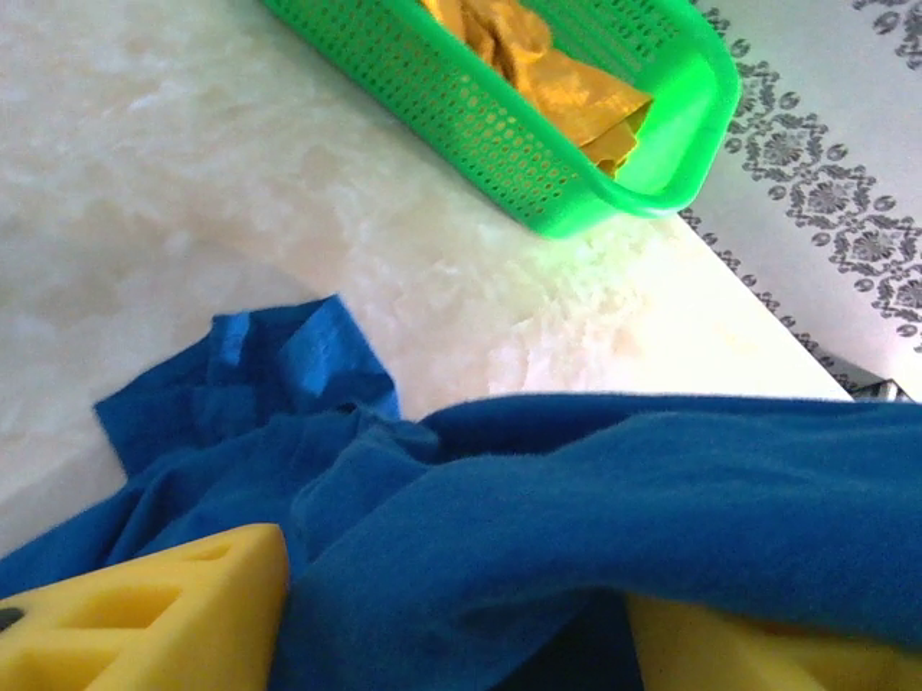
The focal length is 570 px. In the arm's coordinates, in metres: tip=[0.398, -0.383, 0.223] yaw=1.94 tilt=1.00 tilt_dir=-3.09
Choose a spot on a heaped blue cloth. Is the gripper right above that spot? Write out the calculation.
Heaped blue cloth: pixel (468, 540)
Spot straight below the gripper: (456, 557)
Gap right in the image ≈ -0.008 m (measured parallel to the ground, though from here the point appears right of the landing spot)
Gap up in the image ≈ -0.001 m
Image right, in the arm's axes = (cos(yaw), sin(yaw)) = (cos(1.94), sin(1.94)) = (-0.361, 0.933)
Image up, in the arm's axes = (-sin(yaw), cos(yaw)) = (-0.933, -0.361)
Move = gap right × image right + gap up × image up = -0.008 × (-0.361, 0.933) + (-0.001) × (-0.933, -0.361) = (0.004, -0.007) m
Target = tip + move = (0.398, -0.383) + (0.004, -0.007) = (0.402, -0.390) m
Distance to move = √(0.004² + (-0.007)²) = 0.008 m
Lined up (within 0.02 m)? 0.008 < 0.02, so yes
